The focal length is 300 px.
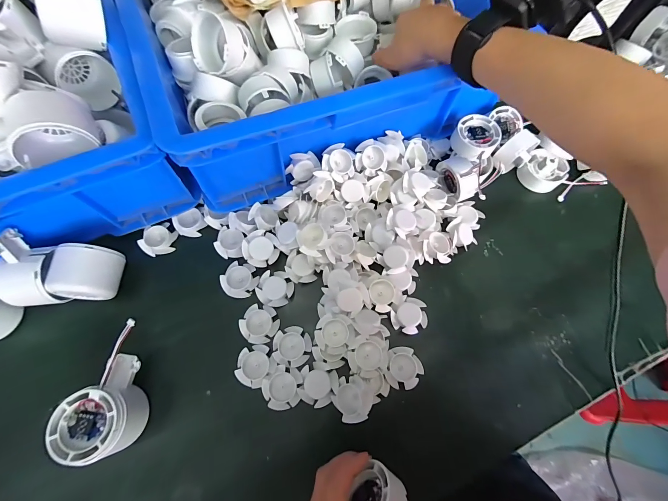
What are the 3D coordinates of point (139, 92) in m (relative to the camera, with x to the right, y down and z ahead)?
(-0.175, -0.143, 0.268)

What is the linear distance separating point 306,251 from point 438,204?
168 millimetres

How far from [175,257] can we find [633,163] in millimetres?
438

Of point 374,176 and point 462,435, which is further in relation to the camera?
point 374,176

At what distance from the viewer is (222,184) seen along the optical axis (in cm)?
33.1

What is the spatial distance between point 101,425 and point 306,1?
0.48m

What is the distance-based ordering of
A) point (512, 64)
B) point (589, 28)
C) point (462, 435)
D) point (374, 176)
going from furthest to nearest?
point (589, 28), point (374, 176), point (462, 435), point (512, 64)

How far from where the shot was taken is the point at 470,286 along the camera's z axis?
354 mm

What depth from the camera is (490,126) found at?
37.0 cm

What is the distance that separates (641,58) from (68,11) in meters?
0.74

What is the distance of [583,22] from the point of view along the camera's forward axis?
1.370ft

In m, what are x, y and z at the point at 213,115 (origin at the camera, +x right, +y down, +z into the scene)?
(-0.120, -0.134, 0.293)

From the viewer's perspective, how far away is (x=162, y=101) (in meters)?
0.27

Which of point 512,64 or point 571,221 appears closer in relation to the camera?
point 512,64

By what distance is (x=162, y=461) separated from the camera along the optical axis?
0.898 feet

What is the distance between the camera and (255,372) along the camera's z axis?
30.2 cm

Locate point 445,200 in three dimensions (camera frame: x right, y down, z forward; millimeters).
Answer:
(134, -60, 356)

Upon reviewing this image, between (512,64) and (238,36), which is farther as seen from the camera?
(238,36)

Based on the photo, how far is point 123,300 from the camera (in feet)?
1.10

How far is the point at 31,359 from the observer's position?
1.086 ft

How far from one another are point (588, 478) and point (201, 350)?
1212 mm

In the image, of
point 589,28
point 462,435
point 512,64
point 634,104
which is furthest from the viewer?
point 589,28

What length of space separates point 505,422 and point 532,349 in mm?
83
